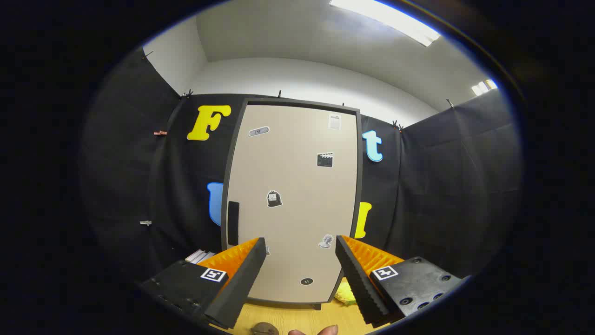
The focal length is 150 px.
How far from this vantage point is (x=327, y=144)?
43.6 centimetres

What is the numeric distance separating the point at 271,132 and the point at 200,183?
27.65 inches

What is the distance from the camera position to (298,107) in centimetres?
45.5

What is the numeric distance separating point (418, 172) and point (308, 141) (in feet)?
3.320

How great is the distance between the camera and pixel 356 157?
438 mm

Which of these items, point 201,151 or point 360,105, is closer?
point 201,151

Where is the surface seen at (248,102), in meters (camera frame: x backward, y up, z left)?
(-0.437, 0.274, 0.178)

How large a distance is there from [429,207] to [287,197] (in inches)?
39.36

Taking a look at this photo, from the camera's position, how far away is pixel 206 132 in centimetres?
84.9

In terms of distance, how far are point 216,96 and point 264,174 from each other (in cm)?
98.7

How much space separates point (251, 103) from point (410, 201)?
1.259 metres

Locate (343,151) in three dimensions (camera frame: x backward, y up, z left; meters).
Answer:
(-0.437, 0.074, -0.125)

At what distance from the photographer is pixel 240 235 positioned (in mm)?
374

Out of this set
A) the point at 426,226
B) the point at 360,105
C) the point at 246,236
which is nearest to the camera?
the point at 246,236

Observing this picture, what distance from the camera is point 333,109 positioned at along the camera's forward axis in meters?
0.457

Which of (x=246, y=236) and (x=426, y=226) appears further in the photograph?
(x=426, y=226)

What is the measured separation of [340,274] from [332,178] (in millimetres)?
366

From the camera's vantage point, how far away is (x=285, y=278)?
0.372 meters

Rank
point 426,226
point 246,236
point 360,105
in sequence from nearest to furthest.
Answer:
point 246,236 → point 426,226 → point 360,105

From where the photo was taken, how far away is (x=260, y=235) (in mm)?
381

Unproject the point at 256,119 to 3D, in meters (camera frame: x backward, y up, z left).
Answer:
(-0.426, 0.190, 0.138)

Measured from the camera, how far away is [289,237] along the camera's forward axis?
39.0 cm

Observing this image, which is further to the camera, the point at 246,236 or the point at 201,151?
the point at 201,151
